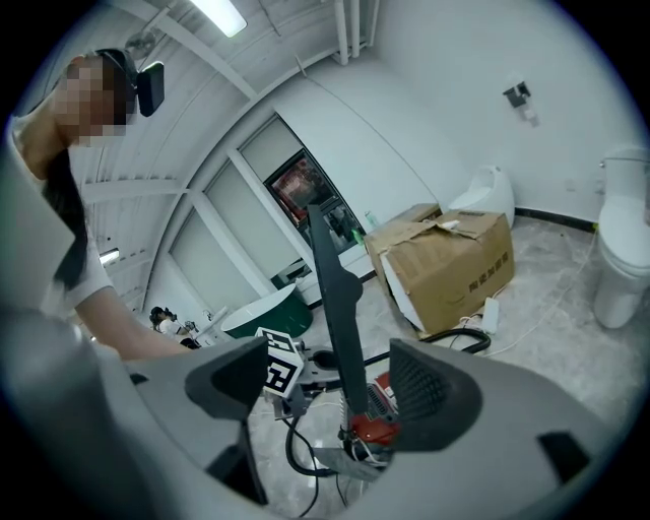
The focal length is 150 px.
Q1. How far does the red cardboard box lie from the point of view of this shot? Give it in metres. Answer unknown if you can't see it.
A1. unknown

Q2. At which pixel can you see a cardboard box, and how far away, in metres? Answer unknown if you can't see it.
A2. 446,259, 0.63 m

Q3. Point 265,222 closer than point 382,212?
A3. No

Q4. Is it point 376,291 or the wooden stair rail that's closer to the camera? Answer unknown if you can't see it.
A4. unknown

